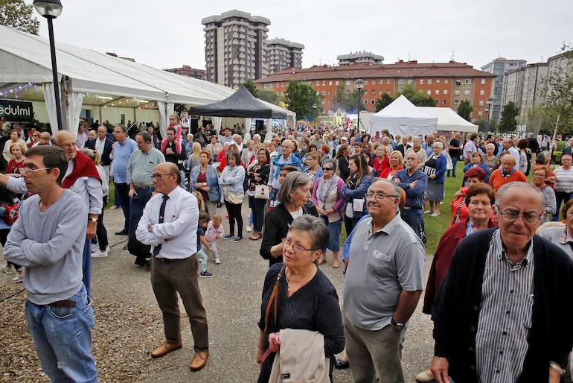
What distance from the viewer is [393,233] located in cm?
251

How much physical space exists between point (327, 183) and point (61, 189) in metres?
4.00

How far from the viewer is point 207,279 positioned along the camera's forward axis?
547cm

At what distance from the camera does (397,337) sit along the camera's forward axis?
99.2 inches

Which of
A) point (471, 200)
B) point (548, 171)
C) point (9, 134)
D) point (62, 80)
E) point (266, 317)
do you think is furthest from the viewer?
point (9, 134)

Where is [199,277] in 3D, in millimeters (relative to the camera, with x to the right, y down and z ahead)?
(-1293, 1285, 5525)

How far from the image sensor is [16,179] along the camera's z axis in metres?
4.26

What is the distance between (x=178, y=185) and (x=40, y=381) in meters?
2.01

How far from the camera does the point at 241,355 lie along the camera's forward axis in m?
3.59

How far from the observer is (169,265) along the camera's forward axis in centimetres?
333

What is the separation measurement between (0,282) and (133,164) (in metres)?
2.40

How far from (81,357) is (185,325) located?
1806mm

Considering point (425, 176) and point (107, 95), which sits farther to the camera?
point (107, 95)

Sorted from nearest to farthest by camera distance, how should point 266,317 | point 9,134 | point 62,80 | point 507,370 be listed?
point 507,370 < point 266,317 < point 62,80 < point 9,134

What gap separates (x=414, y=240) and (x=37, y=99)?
65.0 feet

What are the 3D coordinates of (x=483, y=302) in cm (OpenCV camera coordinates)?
(101, 57, 186)

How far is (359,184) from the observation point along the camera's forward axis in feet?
18.7

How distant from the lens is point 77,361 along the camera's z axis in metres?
2.44

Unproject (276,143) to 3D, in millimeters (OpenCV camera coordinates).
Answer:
(-301, -1463, 11232)

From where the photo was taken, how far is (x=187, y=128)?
15122mm

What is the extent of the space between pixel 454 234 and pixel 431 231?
5.33 metres

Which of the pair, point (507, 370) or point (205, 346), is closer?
point (507, 370)

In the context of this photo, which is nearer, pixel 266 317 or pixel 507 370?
pixel 507 370
